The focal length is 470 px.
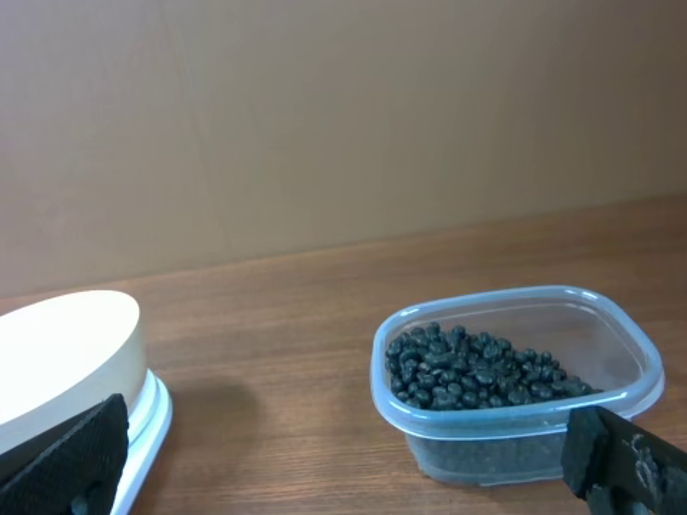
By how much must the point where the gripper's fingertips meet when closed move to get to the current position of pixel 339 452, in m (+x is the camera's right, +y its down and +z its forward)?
(-0.004, 0.100, 0.225)

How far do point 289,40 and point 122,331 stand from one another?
0.368 m

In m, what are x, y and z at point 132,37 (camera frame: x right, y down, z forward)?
(-0.246, -0.256, 0.541)

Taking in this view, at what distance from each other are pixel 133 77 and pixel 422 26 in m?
0.347

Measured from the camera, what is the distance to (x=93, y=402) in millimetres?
290

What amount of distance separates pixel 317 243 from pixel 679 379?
1.435 feet

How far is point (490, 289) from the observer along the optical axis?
46.9 centimetres

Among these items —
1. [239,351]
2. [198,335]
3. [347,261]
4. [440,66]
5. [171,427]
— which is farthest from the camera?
[347,261]

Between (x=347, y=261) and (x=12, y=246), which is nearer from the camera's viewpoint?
(x=347, y=261)

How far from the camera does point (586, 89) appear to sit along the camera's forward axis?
534 millimetres

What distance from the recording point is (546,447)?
240 mm

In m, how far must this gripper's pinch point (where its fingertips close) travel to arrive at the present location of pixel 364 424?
0.259

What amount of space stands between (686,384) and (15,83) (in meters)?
0.753

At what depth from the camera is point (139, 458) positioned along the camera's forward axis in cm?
32.4

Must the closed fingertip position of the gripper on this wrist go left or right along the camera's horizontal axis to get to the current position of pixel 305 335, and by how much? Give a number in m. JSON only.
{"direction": "left", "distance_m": 0.039}

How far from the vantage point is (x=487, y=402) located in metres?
0.255

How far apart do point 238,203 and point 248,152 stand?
73mm

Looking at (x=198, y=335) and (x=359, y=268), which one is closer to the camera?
(x=198, y=335)

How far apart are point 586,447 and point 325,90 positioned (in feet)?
1.727

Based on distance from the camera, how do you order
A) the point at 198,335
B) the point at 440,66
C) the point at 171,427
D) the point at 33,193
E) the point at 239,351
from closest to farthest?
1. the point at 171,427
2. the point at 239,351
3. the point at 198,335
4. the point at 440,66
5. the point at 33,193

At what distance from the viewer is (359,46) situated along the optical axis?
1.736 feet

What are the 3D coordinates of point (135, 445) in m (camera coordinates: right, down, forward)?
(-0.147, 0.133, 0.330)

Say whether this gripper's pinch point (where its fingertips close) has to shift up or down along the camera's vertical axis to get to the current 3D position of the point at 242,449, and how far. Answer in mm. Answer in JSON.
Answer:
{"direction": "down", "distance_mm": 106}

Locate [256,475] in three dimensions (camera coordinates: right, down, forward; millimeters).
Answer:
(-59, 149, 317)

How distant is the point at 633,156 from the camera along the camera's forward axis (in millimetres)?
566

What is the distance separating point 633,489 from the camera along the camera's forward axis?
0.074 metres
